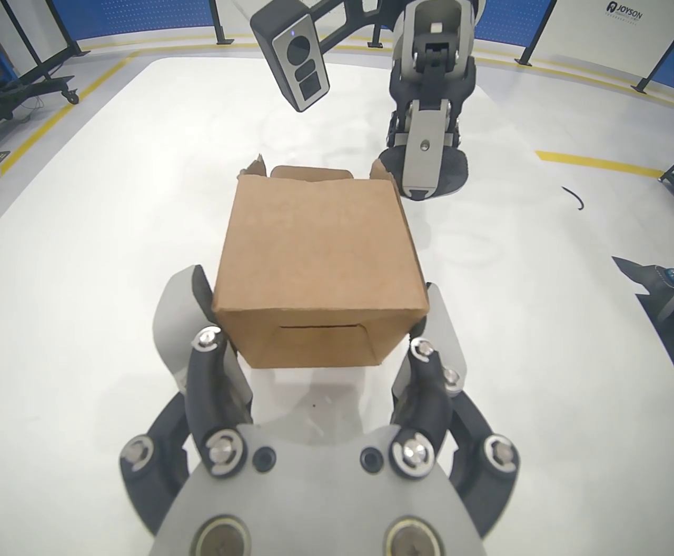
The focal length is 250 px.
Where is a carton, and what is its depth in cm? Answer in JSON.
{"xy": [316, 246], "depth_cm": 10.7}
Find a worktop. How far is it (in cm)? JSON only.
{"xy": [105, 221], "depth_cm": 21.4}
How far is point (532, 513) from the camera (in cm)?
12.0
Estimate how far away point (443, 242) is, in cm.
22.4
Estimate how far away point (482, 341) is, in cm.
17.4
